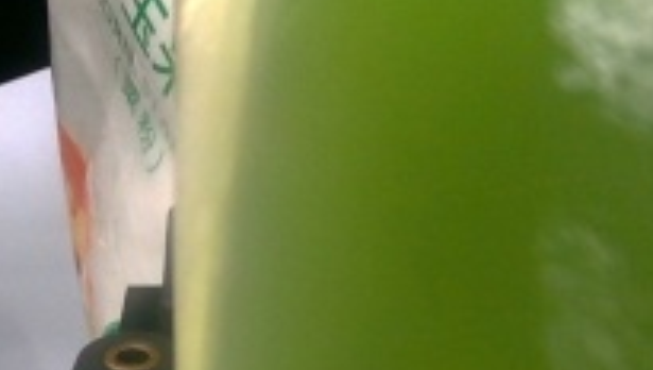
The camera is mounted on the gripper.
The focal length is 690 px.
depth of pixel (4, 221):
410 mm.
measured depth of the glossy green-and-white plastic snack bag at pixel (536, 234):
52 mm.
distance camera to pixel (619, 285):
51 mm.
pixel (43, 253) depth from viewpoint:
387 mm.
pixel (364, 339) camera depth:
55 mm.
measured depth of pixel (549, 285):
52 mm.
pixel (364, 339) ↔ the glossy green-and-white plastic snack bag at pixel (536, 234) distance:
15 mm.
